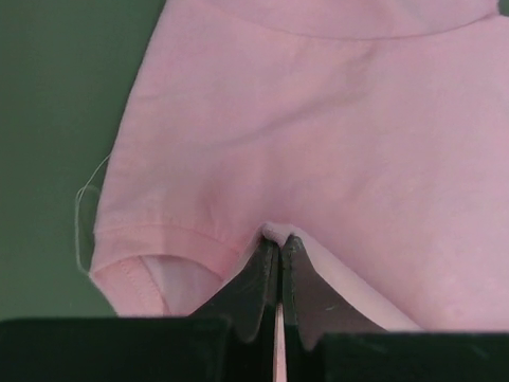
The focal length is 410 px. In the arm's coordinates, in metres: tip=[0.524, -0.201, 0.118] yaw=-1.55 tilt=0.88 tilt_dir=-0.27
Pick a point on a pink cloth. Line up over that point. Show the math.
Pink cloth: at (338, 92)
Going straight down, the gripper lands at: (230, 222)
Gap right in the image: about 0.065 m
Gap up in the image: about 0.076 m
Image right, in the arm's axes = (cos(yaw), sin(yaw)) = (cos(-1.55), sin(-1.55)) = (0.021, -1.000)
Image up, in the arm's axes = (-sin(yaw), cos(yaw)) = (1.000, 0.021)
Move = gap right * image right + gap up * image up = 0.065 * (0.021, -1.000) + 0.076 * (1.000, 0.021) = (0.077, -0.063) m
Goal = tip + move = (0.524, -0.201) + (0.077, -0.063) = (0.601, -0.264) m
Distance to move = sqrt(0.077^2 + (-0.063)^2) = 0.099 m
Lined up to begin with (within 0.02 m)? 0.099 >= 0.02, so no
